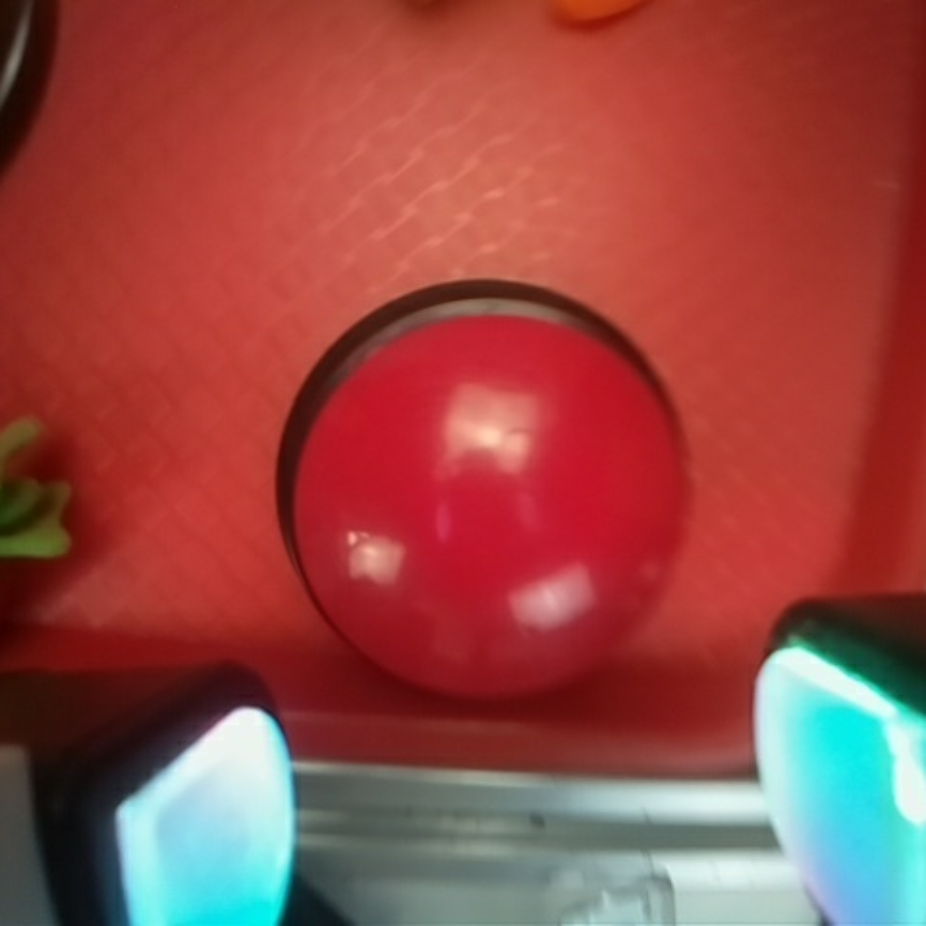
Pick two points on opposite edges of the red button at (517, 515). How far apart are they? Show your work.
Real span ≈ 7.7 cm
Edges: (329, 351), (637, 620)
Span in the image = √((637 - 329)² + (620 - 351)²) = 409 px
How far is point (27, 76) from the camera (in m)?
0.117
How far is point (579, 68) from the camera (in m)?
0.135
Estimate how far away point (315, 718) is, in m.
0.134
